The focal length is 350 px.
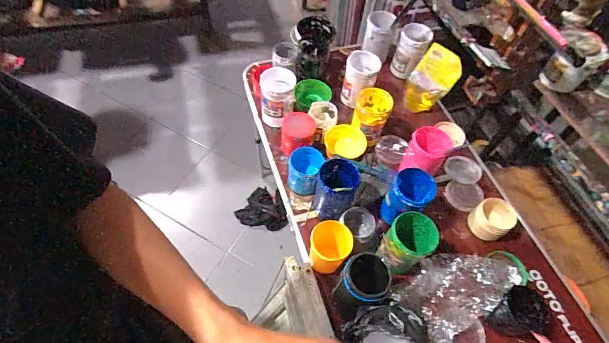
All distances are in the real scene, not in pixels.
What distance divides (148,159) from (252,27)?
44.21 inches

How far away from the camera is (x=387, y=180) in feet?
2.894

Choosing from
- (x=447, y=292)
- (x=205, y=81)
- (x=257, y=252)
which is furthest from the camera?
(x=205, y=81)

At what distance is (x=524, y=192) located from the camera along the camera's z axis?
1604 mm

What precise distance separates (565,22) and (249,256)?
141.2 centimetres

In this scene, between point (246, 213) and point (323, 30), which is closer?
point (323, 30)

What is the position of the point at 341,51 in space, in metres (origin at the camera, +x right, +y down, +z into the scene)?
(0.129, -0.413, 1.186)

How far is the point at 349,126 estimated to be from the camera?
0.958 meters

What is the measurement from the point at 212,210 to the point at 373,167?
0.928m

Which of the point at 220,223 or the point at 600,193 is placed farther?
the point at 220,223

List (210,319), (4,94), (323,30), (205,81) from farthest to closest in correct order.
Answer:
(205,81)
(323,30)
(4,94)
(210,319)

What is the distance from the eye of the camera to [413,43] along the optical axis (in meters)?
1.047

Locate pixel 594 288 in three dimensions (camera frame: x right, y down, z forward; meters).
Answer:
(1.130, 0.457, 1.348)

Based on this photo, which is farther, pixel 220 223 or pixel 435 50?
pixel 220 223

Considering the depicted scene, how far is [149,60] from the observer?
79.56 inches

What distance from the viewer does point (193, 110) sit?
2.060 meters

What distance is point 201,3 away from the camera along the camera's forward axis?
221.4cm

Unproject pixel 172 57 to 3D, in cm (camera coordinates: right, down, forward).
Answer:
(-78.9, -67.6, 205.8)

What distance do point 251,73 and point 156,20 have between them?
125.9 cm

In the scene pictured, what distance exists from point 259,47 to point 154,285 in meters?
2.058

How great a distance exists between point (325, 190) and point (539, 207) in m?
1.290

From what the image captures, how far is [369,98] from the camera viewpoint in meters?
0.948

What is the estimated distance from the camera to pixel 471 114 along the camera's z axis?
155.6cm
